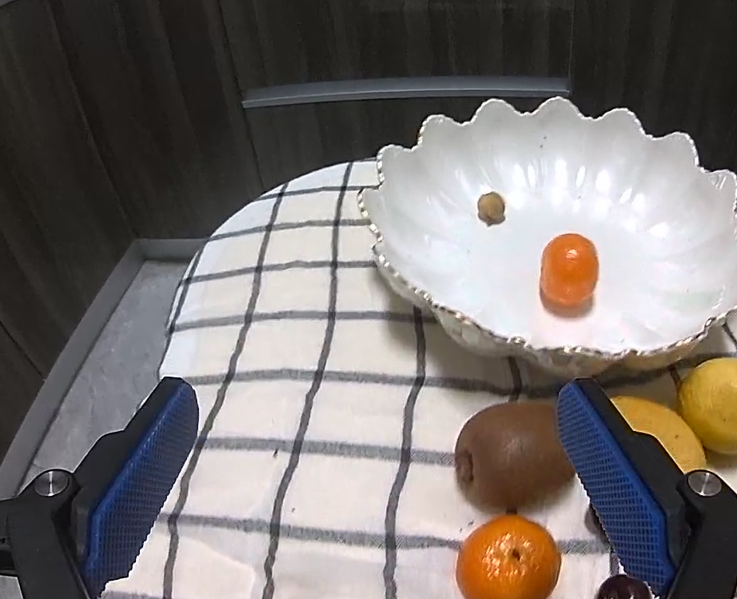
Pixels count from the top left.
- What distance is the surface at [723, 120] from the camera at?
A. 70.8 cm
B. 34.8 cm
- A
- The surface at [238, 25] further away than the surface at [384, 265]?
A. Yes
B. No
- A
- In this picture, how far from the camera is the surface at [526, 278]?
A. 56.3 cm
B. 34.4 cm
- B
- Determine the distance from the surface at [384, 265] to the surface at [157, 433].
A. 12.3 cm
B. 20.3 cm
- B
